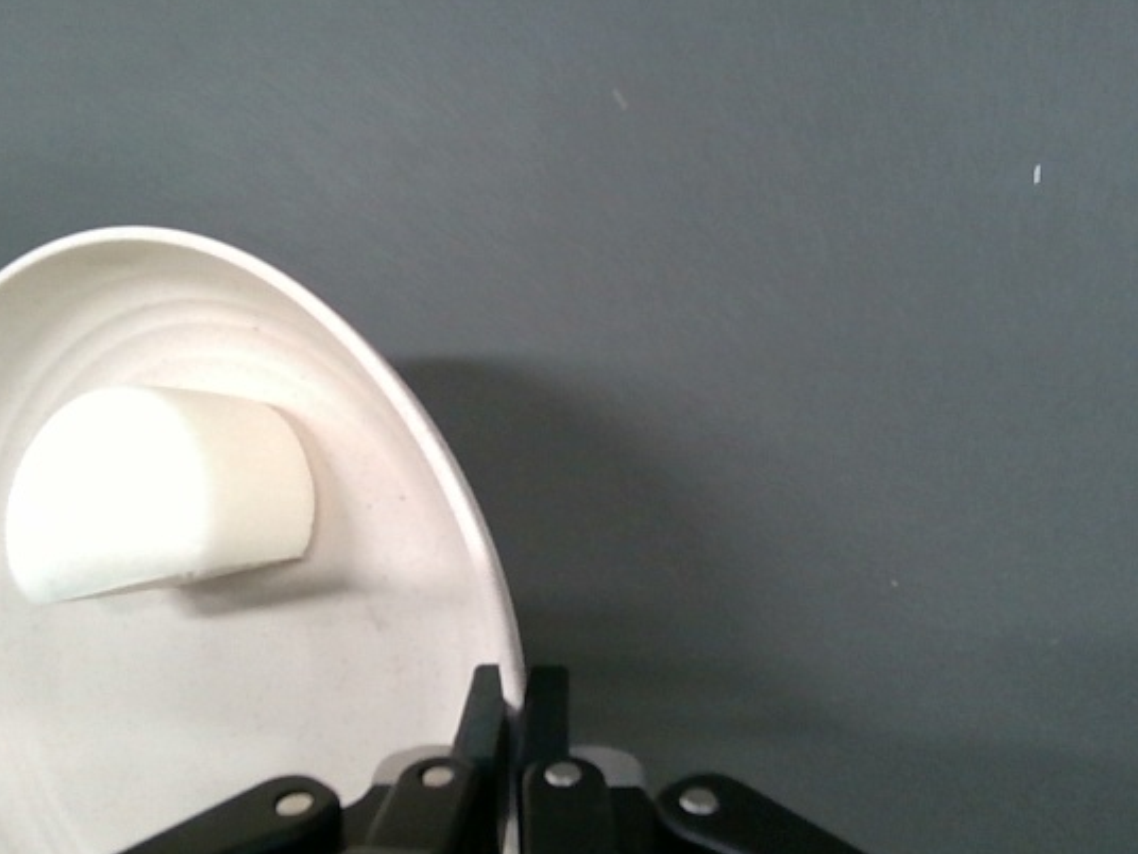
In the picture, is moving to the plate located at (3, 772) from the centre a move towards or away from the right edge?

Away from.

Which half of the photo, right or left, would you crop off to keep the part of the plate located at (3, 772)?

Right.

